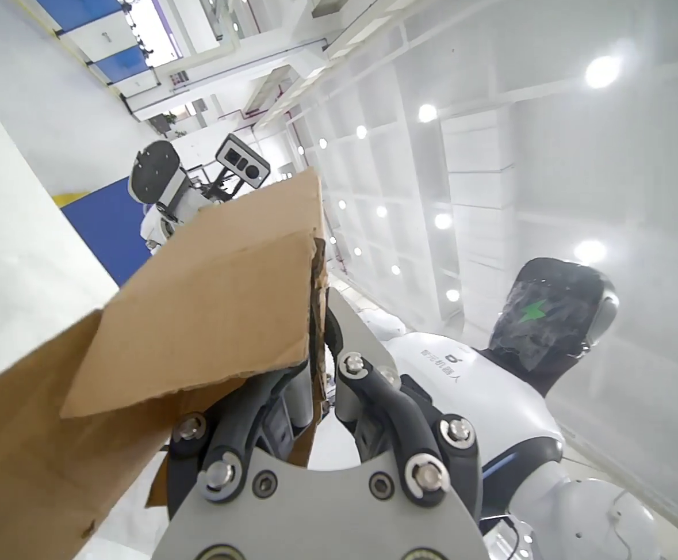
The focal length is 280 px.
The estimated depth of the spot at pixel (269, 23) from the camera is 5.1 m.
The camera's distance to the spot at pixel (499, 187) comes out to 4.2 m.
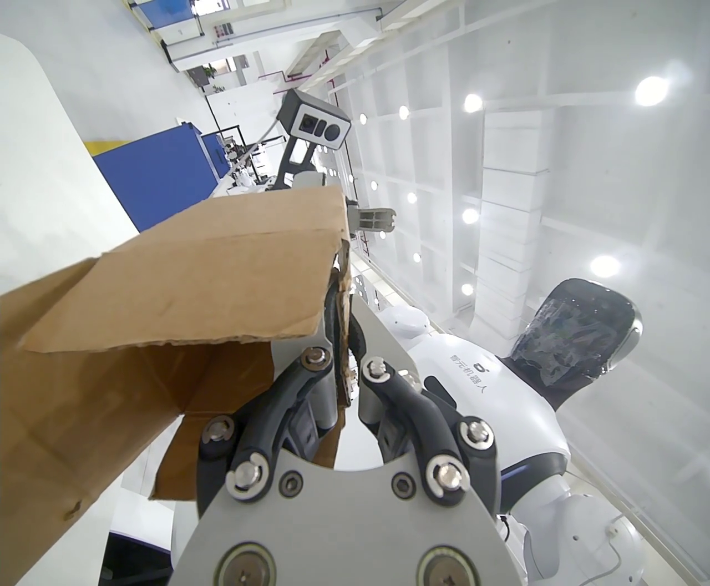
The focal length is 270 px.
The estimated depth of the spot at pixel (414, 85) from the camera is 4.7 m.
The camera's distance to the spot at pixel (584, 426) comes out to 4.2 m.
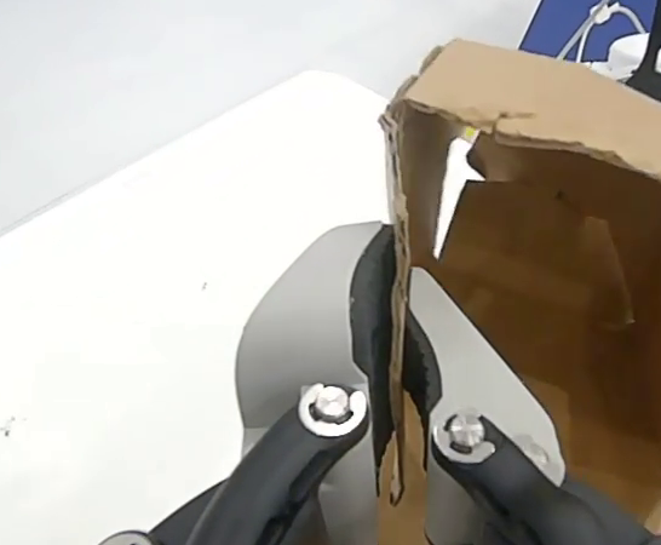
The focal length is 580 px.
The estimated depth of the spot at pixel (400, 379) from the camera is 0.1 m.
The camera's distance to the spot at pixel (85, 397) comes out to 0.4 m.
